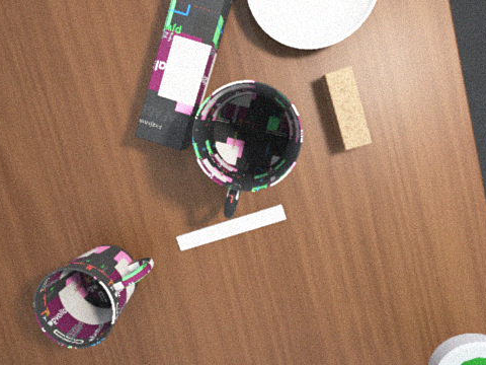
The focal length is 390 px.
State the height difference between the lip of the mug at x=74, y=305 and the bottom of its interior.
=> 9 cm
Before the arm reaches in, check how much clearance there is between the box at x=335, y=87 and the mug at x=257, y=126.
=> 4 cm
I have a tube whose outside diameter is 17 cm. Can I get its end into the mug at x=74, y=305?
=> nope
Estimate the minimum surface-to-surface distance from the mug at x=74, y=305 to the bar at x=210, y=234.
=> 4 cm
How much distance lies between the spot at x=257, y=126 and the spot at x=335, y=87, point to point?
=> 9 cm
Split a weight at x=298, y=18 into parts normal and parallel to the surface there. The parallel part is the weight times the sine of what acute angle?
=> 0 deg
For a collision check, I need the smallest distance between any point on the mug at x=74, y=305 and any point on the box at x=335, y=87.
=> 22 cm
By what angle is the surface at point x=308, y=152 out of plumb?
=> 90 deg
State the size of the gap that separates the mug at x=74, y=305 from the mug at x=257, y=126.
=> 10 cm
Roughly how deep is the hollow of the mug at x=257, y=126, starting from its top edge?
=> 11 cm
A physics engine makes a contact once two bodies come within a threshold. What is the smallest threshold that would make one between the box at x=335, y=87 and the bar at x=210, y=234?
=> 8 cm
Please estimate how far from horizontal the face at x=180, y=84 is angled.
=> 0 deg
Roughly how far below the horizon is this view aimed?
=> 81 deg
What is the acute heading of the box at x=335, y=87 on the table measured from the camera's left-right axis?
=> 73 deg
